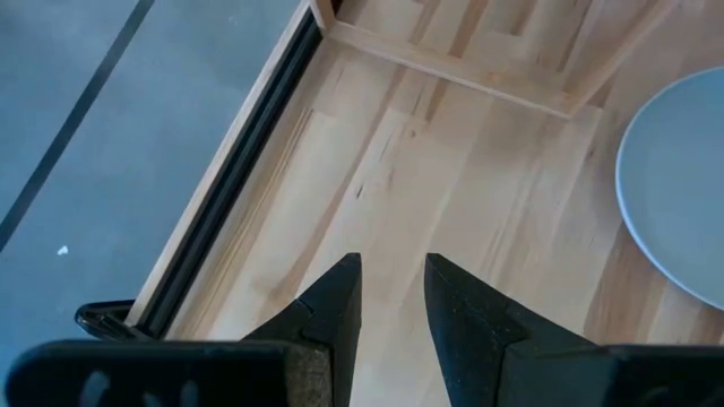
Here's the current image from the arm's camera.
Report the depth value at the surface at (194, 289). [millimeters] 342 millimeters
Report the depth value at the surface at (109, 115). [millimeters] 1447 millimeters
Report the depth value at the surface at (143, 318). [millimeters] 329 millimeters
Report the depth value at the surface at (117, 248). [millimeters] 1308 millimeters
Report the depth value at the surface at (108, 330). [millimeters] 315 millimeters
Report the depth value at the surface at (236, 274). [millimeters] 339 millimeters
